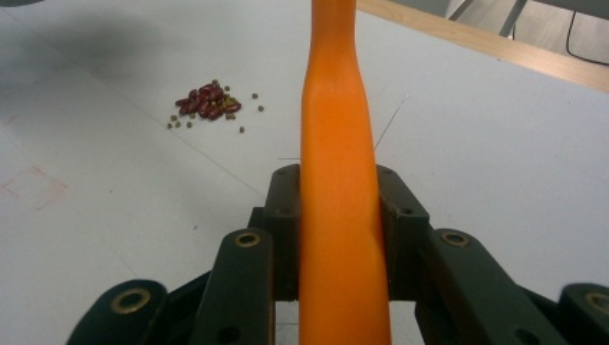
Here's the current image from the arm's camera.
**The spot at pixel [168, 253] and the spot at pixel [224, 45]: which one is nearer to the camera?**
That's the spot at pixel [168, 253].

**What is the true 3D distance from the spot at pixel [293, 184] to the spot at pixel [236, 33] in cm?**
Best guess: 33.3 cm.

**depth of the spot at pixel [236, 33]
(Unit: cm)**
Close to 37.2 cm.

**how far apart the spot at pixel [224, 45] and the spot at pixel [168, 253]
(Unit: cm)**
Close to 25.2 cm.

